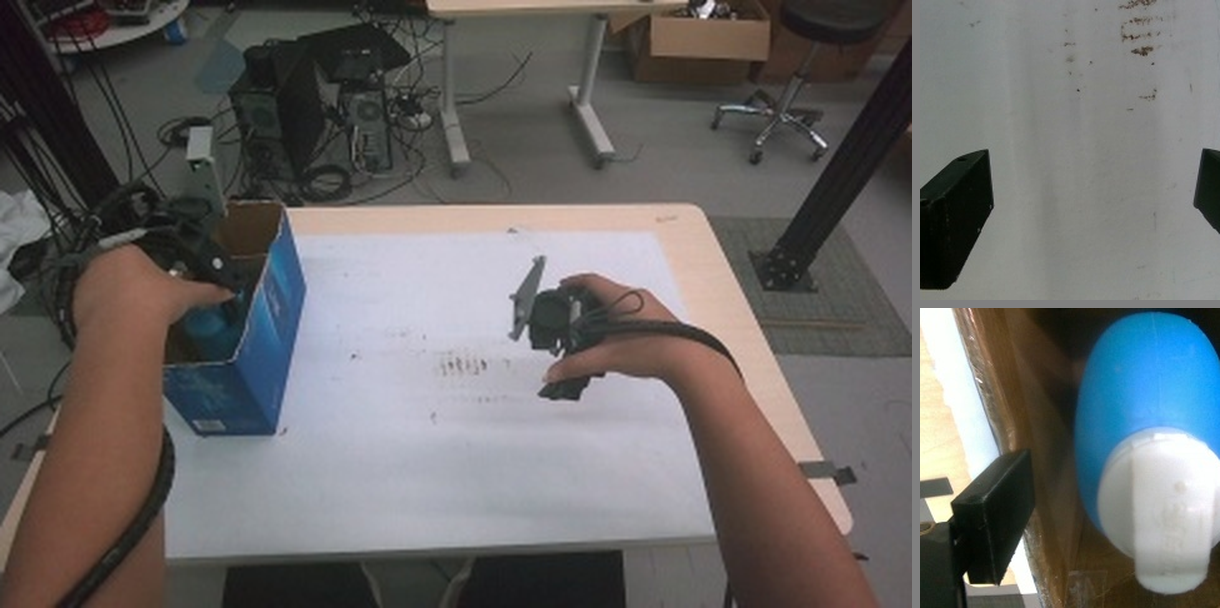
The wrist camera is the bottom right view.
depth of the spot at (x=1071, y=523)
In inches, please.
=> 6.1 in
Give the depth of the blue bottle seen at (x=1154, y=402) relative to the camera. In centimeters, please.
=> 7.0 cm
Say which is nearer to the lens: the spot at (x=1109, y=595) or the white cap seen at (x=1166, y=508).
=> the white cap seen at (x=1166, y=508)
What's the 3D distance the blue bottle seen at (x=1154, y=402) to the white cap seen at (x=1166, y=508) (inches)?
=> 1.2 in
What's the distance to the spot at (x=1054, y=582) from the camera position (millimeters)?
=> 121 mm
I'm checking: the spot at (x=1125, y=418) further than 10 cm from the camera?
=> no
